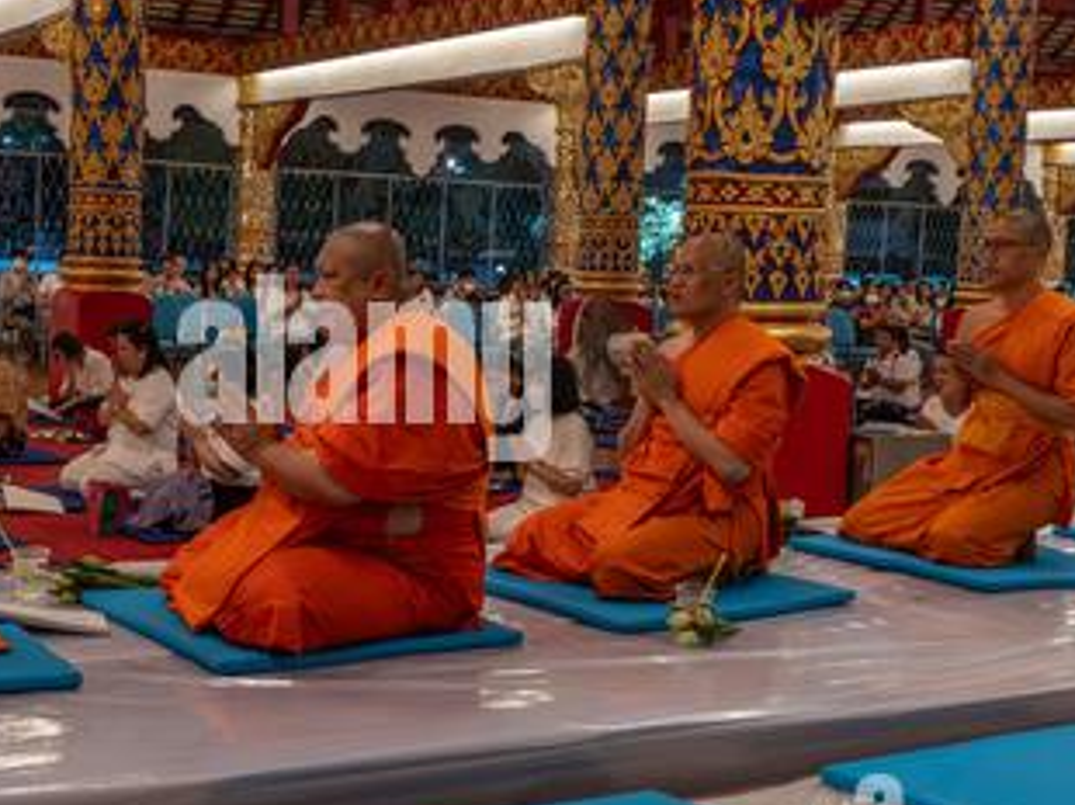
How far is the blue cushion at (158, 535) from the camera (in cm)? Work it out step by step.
Edge pixels: (117, 532), (193, 536)
True size: about 31.9 cm
Size in pixels = sqrt((193 - 117)^2 + (536 - 532)^2) = 76 px
Focal length: about 1760 px
Depth = focal length * true size / size in pixels = 1760 * 31.9 / 76 = 738.7 cm
